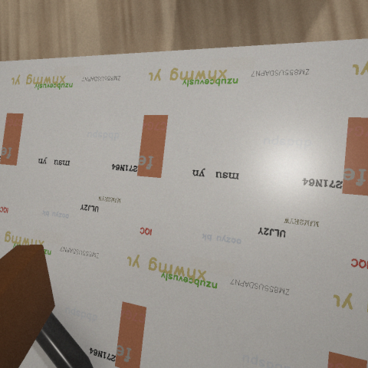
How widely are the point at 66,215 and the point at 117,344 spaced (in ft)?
0.167

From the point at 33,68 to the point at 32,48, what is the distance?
0.181ft

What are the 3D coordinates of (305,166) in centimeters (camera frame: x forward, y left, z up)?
(9.4, -3.7, 0.5)

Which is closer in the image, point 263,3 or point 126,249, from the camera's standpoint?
point 126,249

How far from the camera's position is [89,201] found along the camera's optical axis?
0.392 feet

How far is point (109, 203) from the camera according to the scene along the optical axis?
116mm

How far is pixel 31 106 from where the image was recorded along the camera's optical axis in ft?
0.438

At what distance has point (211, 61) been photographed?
0.351ft

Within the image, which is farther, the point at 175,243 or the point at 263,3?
the point at 263,3

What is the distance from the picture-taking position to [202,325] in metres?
0.101

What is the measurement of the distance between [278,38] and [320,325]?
110 millimetres

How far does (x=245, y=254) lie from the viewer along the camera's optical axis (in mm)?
98

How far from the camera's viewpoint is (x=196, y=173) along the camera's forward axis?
106 millimetres

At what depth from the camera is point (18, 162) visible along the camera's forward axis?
0.133 metres

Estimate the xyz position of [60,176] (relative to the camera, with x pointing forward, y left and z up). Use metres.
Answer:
(0.125, 0.049, 0.003)

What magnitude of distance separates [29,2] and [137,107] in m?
0.124
